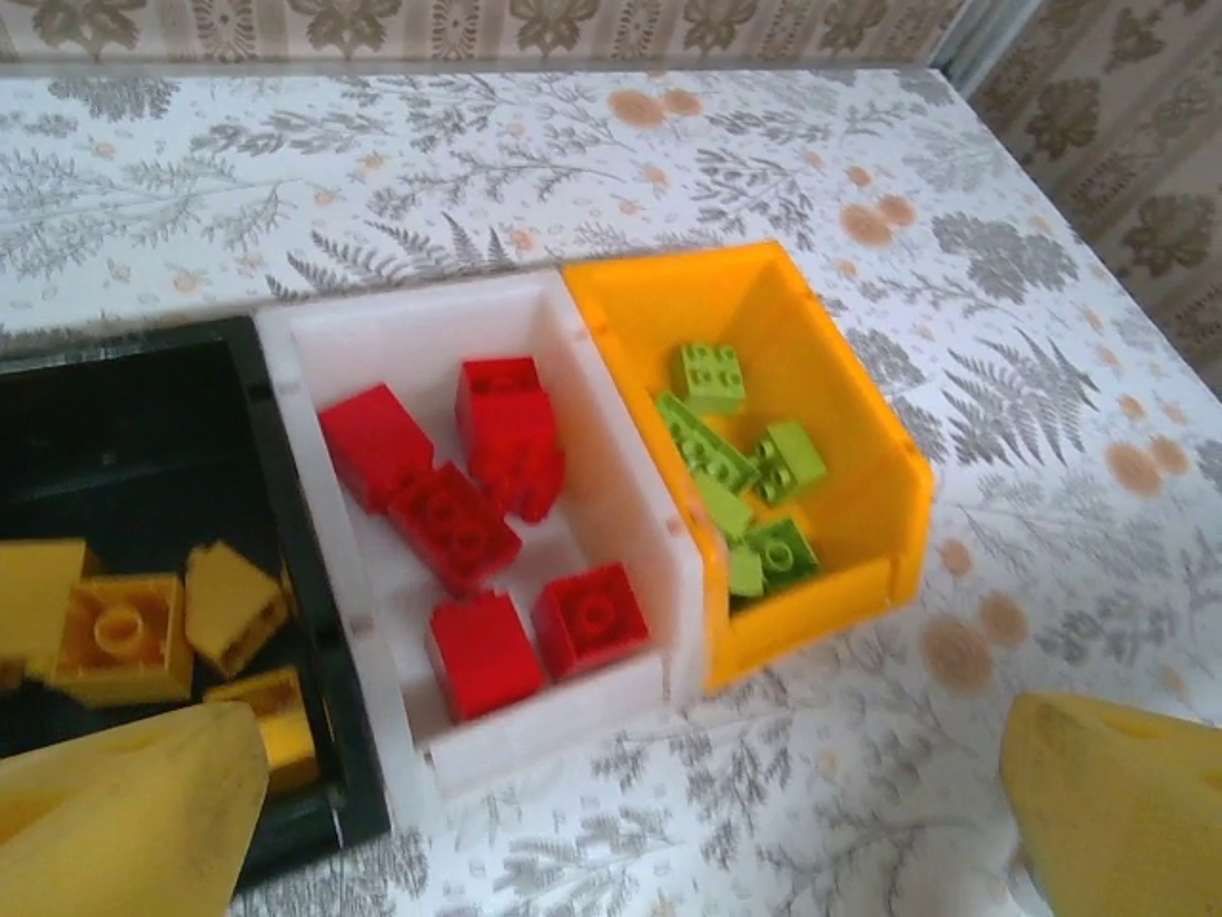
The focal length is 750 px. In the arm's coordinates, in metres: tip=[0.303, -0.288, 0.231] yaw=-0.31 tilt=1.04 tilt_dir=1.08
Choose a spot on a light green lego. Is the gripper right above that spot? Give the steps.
Light green lego: at (787, 554)
Where the gripper would land: (456, 859)
Gap right in the picture ≈ 0.134 m
Gap up in the picture ≈ 0.125 m
Picture right, in the arm's axes = (cos(yaw), sin(yaw)) = (cos(-0.31), sin(-0.31)) = (0.952, -0.305)
Picture up, in the arm's axes = (-sin(yaw), cos(yaw)) = (0.305, 0.952)
Move = gap right * picture right + gap up * picture up = 0.134 * (0.952, -0.305) + 0.125 * (0.305, 0.952) = (0.166, 0.078) m
Goal = tip + move = (0.303, -0.288) + (0.166, 0.078) = (0.469, -0.210) m
Length of the move = sqrt(0.166^2 + 0.078^2) = 0.183 m
Lined up (within 0.02 m)? 0.183 >= 0.02, so no
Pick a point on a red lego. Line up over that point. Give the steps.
Red lego: at (587, 616)
Where the gripper would land: (456, 859)
Gap right in the picture ≈ 0.036 m
Gap up in the picture ≈ 0.081 m
Picture right, in the arm's axes = (cos(yaw), sin(yaw)) = (cos(-0.31), sin(-0.31)) = (0.952, -0.305)
Picture up, in the arm's axes = (-sin(yaw), cos(yaw)) = (0.305, 0.952)
Move = gap right * picture right + gap up * picture up = 0.036 * (0.952, -0.305) + 0.081 * (0.305, 0.952) = (0.059, 0.066) m
Goal = tip + move = (0.303, -0.288) + (0.059, 0.066) = (0.362, -0.222) m
Length of the move = sqrt(0.059^2 + 0.066^2) = 0.089 m
Lined up before moving (within 0.02 m)? 0.089 >= 0.02, so no
